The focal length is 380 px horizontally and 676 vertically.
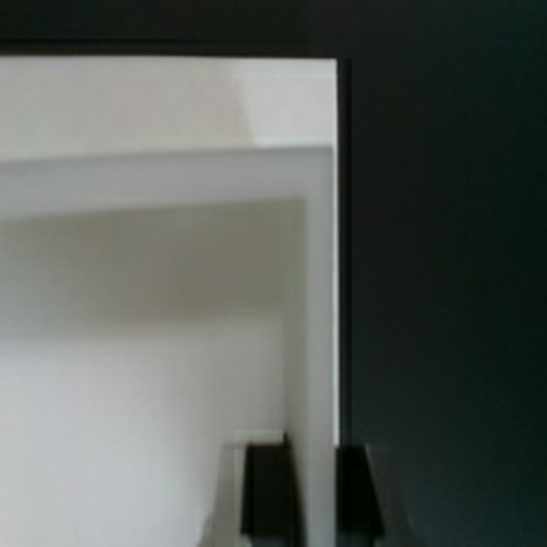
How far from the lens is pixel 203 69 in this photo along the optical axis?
5.78 inches

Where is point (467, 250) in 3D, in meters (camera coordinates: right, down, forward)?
(0.104, -0.006, 0.212)

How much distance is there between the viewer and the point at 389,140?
19.7 cm

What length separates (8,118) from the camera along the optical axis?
13.3 cm

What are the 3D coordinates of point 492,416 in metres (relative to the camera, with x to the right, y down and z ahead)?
(0.124, 0.048, 0.225)

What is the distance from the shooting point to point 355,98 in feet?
0.626

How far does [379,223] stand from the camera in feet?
0.653

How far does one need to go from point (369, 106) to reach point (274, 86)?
0.062 meters

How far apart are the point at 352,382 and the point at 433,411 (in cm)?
5.0

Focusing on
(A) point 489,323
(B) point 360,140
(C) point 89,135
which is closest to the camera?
(C) point 89,135

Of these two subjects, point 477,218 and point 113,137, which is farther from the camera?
point 477,218

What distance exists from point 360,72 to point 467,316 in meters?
0.098

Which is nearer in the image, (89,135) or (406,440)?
(89,135)

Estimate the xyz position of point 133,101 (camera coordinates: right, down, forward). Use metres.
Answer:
(-0.053, -0.035, 0.142)

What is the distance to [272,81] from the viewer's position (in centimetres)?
15.3

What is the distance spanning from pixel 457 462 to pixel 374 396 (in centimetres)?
5.9

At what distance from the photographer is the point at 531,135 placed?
217mm

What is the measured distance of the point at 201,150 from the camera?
0.484 ft

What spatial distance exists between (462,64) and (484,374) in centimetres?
9.8

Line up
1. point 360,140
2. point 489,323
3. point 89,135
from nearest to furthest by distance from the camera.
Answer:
point 89,135 < point 360,140 < point 489,323

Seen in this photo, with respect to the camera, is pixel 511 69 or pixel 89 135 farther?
pixel 511 69

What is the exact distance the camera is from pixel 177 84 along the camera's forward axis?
14.5 cm
